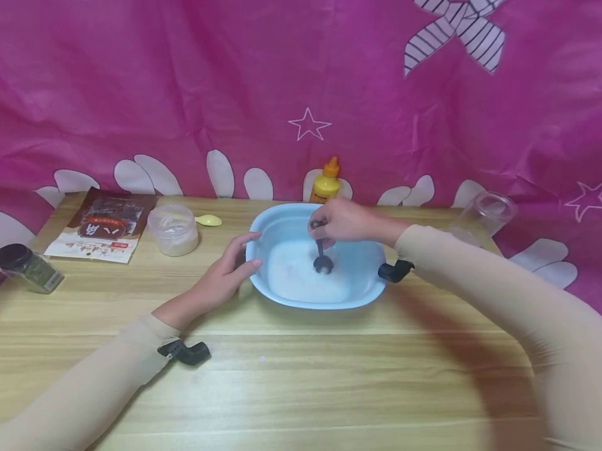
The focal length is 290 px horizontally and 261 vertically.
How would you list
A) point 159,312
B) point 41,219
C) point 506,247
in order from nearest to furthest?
point 159,312
point 41,219
point 506,247

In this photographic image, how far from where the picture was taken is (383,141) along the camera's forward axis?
0.53 metres

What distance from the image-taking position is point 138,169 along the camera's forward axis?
595 millimetres

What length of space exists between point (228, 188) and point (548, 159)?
2.072 feet

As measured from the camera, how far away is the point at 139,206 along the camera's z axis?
2.067ft

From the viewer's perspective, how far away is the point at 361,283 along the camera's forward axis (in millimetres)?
546

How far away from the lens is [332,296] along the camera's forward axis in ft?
1.80

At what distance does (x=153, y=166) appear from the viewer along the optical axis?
0.59m

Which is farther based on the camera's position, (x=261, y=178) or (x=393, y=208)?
(x=393, y=208)

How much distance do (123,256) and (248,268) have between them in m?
0.27

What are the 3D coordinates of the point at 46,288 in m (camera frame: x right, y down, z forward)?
(-0.427, 0.116, 0.472)

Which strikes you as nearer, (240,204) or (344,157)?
(344,157)

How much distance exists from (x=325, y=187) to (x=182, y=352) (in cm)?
43.6

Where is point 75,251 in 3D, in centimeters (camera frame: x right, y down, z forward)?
(-42.1, 5.3, 52.8)

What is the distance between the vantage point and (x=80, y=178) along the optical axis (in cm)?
58.7

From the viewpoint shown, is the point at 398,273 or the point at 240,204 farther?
the point at 240,204

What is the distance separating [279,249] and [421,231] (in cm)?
30.1

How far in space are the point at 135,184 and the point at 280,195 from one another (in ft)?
1.06

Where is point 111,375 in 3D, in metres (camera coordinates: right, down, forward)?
(-0.247, 0.216, 0.370)

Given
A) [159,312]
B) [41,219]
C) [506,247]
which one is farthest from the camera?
[506,247]

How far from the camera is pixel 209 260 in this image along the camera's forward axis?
600mm

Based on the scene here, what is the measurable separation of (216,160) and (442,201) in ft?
1.83

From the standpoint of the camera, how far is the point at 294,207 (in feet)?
1.96
